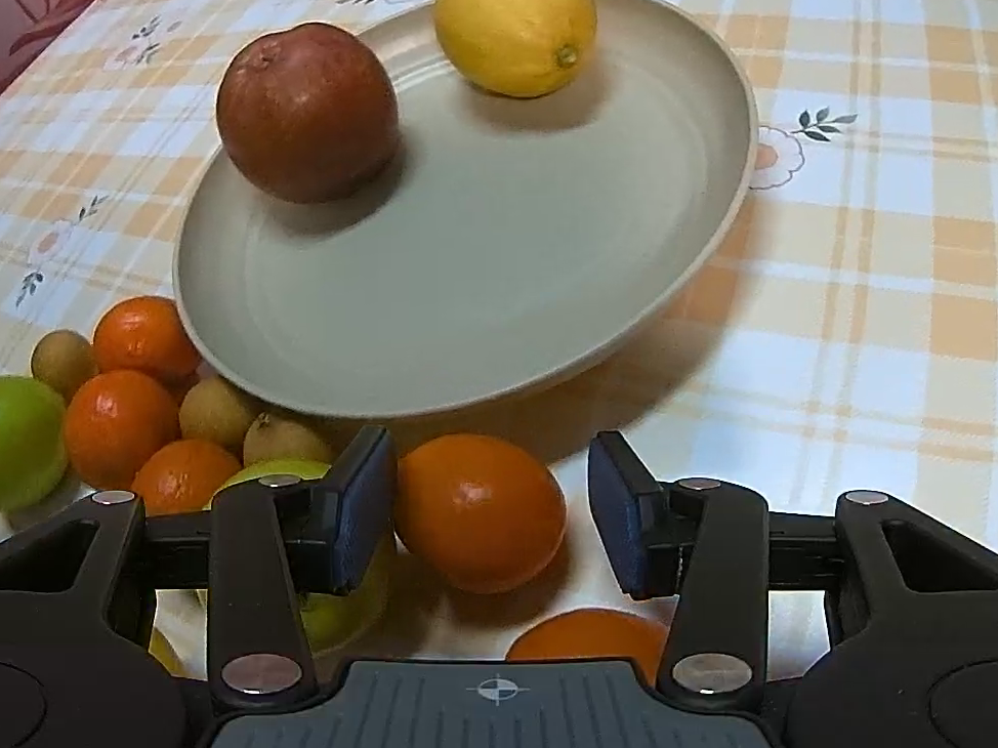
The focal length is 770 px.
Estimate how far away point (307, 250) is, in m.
0.263
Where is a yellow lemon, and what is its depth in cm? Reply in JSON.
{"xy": [516, 18], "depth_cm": 24.8}
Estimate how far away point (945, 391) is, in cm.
16.5
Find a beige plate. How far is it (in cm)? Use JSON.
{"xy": [525, 293], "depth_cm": 22.4}
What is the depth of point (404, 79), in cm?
30.3
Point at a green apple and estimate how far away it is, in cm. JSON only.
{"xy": [4, 442], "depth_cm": 20.4}
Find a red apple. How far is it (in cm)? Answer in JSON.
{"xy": [306, 114], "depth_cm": 24.0}
